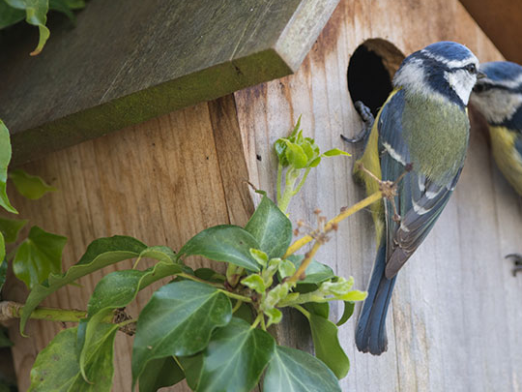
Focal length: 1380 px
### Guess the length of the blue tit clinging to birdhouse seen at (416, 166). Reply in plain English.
The length of the blue tit clinging to birdhouse seen at (416, 166) is about 11.8 cm.

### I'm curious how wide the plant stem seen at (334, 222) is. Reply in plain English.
The estimated width of the plant stem seen at (334, 222) is 0.3 cm.

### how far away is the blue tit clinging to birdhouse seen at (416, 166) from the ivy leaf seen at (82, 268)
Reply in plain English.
Measured in 3D, the distance from the ivy leaf seen at (82, 268) to the blue tit clinging to birdhouse seen at (416, 166) is 13.0 cm.

